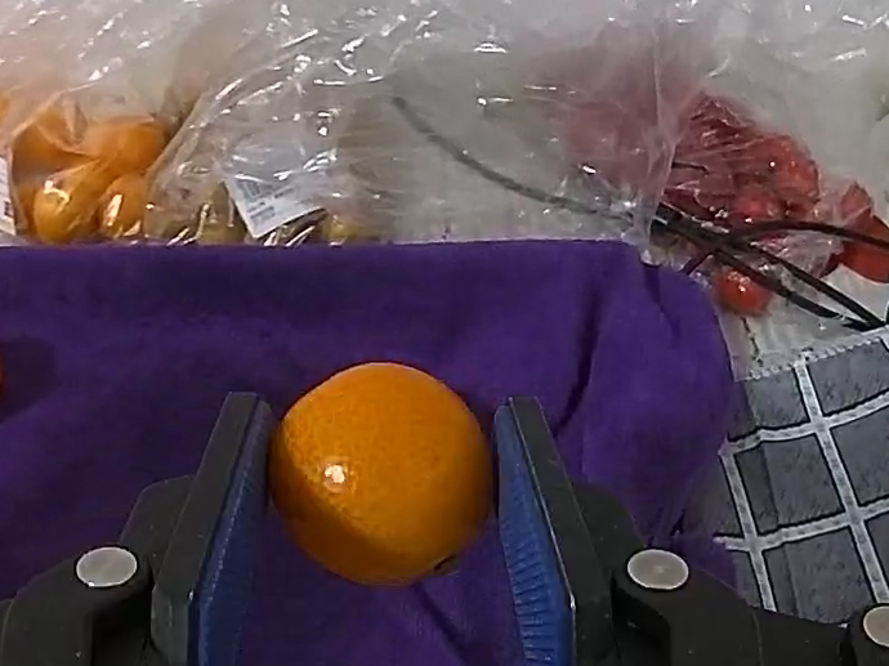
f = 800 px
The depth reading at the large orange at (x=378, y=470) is 105 mm.
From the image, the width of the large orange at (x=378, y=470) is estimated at 31 mm.
